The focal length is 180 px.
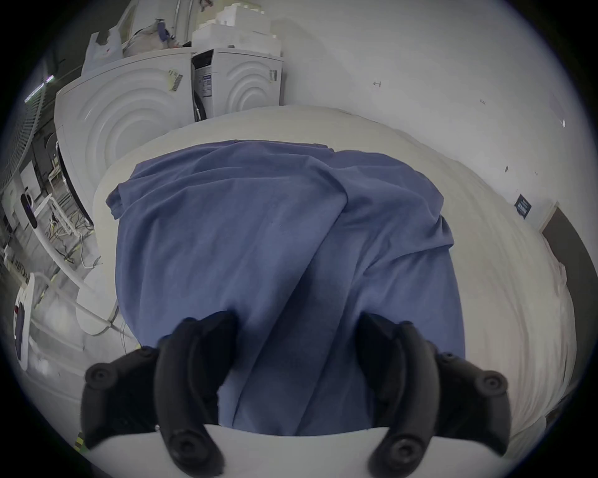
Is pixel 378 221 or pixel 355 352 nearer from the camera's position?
pixel 355 352

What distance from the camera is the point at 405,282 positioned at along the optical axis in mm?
144

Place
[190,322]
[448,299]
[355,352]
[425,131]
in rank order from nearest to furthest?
[190,322] < [355,352] < [448,299] < [425,131]

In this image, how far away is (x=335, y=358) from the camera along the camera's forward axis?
0.356ft

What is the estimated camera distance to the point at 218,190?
0.194 meters

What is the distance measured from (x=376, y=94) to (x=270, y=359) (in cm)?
124.5

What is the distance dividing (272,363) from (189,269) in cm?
10.9

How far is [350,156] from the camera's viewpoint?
0.275 meters

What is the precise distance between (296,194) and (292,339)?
139 millimetres

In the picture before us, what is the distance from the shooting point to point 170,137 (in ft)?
1.155

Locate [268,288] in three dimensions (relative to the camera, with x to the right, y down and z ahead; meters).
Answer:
(-0.022, 0.035, 0.123)

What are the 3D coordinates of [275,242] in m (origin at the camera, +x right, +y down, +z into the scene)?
(-0.020, 0.003, 0.149)

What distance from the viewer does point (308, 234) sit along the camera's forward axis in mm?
151

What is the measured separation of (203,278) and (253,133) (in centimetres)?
33.5

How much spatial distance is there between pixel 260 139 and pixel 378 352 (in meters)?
0.367

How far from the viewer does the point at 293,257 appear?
13.8cm

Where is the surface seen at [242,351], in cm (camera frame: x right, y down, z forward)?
(-4.0, 7.8, 10.3)

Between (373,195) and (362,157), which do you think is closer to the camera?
(373,195)

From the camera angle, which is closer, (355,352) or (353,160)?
(355,352)

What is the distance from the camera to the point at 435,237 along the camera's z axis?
0.170 m

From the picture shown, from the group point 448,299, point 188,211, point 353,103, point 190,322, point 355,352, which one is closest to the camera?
point 190,322

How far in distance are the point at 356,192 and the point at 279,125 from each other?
360 millimetres

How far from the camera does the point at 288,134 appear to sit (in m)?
0.343
